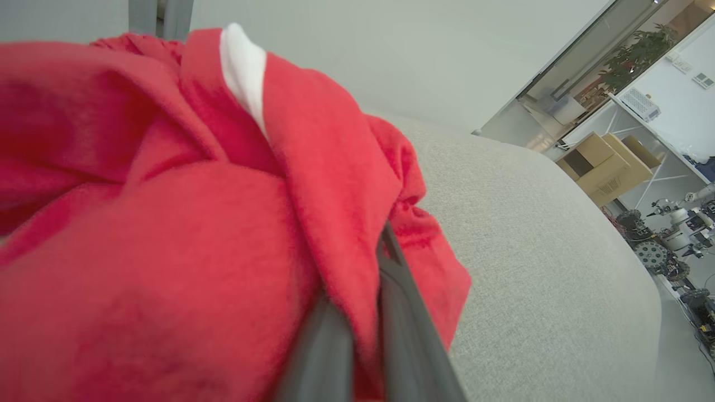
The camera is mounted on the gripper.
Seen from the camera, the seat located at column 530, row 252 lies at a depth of 12.9 in.
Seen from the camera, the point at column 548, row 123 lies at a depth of 144.0 in.
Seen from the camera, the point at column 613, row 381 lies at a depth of 10.4 in.
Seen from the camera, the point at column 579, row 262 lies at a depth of 15.2 in.
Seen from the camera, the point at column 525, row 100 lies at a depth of 150.1 in.
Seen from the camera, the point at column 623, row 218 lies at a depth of 88.6 in.
